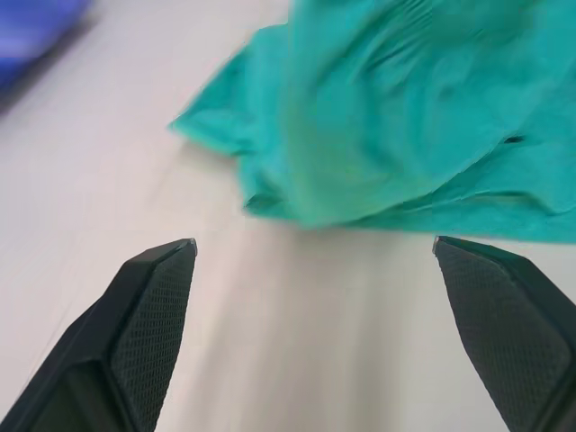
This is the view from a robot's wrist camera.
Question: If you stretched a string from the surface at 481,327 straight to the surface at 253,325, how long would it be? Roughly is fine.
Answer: 136 mm

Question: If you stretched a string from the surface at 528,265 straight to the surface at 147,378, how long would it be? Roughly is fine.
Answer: 81 mm

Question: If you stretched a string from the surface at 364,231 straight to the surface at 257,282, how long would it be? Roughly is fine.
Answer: 69 mm

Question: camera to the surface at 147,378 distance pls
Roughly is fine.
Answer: 68 mm

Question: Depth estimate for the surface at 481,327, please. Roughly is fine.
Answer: 81 mm

